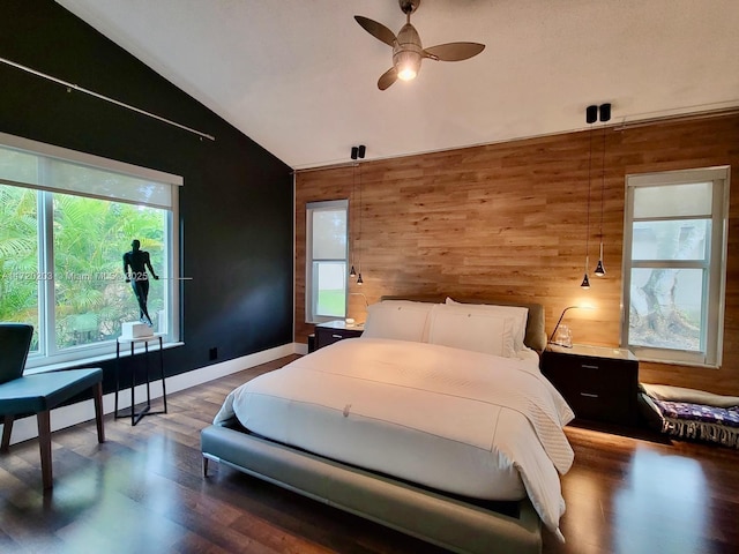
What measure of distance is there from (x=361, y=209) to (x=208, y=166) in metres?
1.85

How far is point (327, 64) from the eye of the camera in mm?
2828

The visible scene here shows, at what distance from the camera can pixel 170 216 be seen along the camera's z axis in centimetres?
349

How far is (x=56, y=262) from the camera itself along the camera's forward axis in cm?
271

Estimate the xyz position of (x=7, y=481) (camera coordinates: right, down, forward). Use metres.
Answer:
(-2.13, 1.21, 2.02)

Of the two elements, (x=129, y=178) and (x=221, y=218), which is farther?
(x=221, y=218)

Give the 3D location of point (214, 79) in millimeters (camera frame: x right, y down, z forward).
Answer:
(-1455, -1855, 3213)

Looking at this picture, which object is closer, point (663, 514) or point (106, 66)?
point (663, 514)

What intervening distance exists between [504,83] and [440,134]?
0.91 meters

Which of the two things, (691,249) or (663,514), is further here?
(691,249)

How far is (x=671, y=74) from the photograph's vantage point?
2.55 metres

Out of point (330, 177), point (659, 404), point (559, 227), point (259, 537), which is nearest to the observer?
point (259, 537)

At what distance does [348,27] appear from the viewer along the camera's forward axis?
8.07ft

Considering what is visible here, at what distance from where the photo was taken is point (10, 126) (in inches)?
93.9

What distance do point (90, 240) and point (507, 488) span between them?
353cm

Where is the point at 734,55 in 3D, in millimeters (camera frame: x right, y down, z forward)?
(2495, -1510, 2342)

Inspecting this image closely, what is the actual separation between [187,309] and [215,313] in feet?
1.13

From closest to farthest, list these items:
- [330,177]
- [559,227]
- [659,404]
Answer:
[659,404] → [559,227] → [330,177]

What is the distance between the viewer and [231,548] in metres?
1.58

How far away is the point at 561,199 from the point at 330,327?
285cm

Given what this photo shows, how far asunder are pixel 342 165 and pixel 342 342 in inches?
101

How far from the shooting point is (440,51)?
6.64 feet

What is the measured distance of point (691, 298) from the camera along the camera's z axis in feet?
10.3
